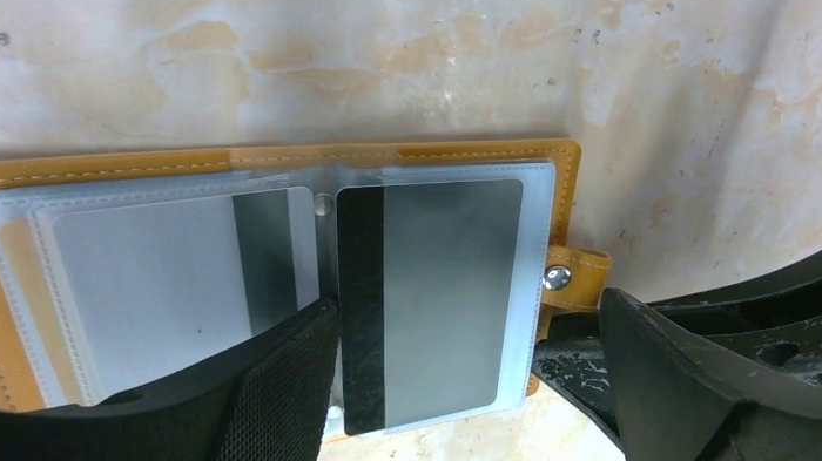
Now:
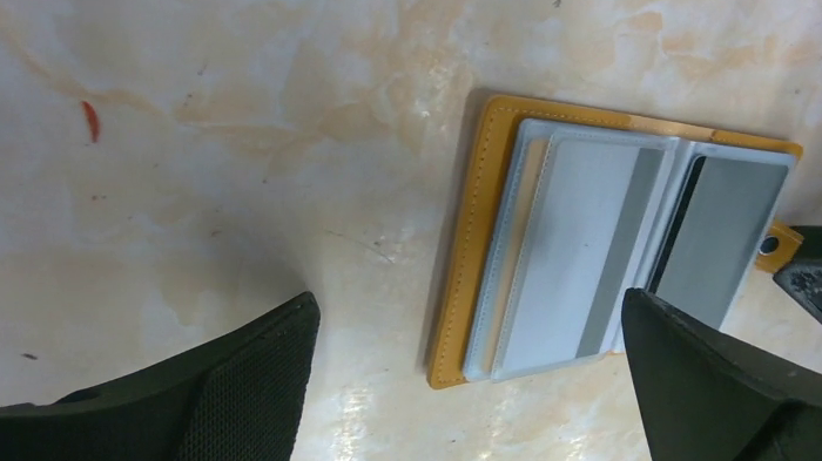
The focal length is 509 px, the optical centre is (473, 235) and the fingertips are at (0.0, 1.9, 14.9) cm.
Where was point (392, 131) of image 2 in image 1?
out of view
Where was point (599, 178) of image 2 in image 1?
[167, 249]
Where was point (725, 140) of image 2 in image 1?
[424, 156]
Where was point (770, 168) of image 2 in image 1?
[498, 185]
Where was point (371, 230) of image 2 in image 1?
out of view
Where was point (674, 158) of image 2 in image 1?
[313, 197]
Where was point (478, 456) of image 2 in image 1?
out of view
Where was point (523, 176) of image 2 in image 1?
[15, 273]
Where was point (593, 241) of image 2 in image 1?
[211, 324]
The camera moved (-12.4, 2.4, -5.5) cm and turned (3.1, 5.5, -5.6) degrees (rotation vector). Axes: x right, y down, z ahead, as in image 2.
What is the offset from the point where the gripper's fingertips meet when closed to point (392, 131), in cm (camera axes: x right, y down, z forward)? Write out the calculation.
Same point in image 1: out of view, so can't triangulate
Depth ~ 14.2 cm
Right of the camera = (x - centre x) * depth / focal length = (392 - 473) * 14.2 / 509 = -2.3 cm
Down from the camera = (y - centre y) * depth / focal length = (131 - 235) * 14.2 / 509 = -2.9 cm
From the fingertips = (right, down, depth) - fingertips = (-2.3, -2.9, 14.2) - (0.0, 1.9, 14.9) = (-2.3, -4.8, -0.7) cm
Between the fingers? no
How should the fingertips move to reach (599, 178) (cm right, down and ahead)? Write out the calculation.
Same point in image 1: (167, 249)
Lens distortion: small
With the camera's turn undone = (167, 249) rotated by (-3.1, -5.5, 5.6) degrees = (94, 244)
Shift in x = 94 - 599 = -505 px
Pixels from centre = 94 - 473 = -379 px
Depth = (focal length * move right - pixels from centre * move ahead) / shift = (509 * (-12.4) - (-379) * (-5.5)) / (-505) = (-6311.6 - 2084.5) / (-505) = -8396.1 / (-505) = 16.6 cm
Right of the camera = (x - centre x) * depth / focal length = (599 - 473) * 16.6 / 509 = 4.1 cm
Down from the camera = (y - centre y) * depth / focal length = (178 - 235) * 16.6 / 509 = -1.9 cm
From the fingertips = (right, down, depth) - fingertips = (4.1, -1.9, 16.6) - (0.0, 1.9, 14.9) = (4.1, -3.8, 1.7) cm
Between the fingers? no
